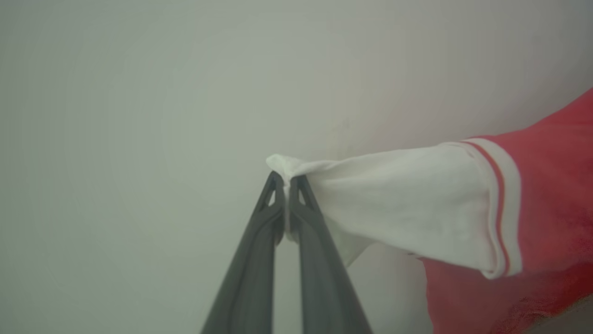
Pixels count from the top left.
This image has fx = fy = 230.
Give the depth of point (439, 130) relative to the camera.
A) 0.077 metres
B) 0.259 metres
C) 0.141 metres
B
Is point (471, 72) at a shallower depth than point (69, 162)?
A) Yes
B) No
A
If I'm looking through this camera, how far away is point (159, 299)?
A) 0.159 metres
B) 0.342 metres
B
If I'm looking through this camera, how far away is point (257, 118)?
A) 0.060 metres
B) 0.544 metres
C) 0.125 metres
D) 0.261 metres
D
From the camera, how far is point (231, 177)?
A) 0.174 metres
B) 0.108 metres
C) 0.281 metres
C
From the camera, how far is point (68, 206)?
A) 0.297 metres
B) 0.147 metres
A
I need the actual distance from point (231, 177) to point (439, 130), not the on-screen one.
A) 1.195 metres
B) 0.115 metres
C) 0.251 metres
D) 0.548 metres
C
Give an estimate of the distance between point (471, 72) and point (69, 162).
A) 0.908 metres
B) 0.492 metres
B
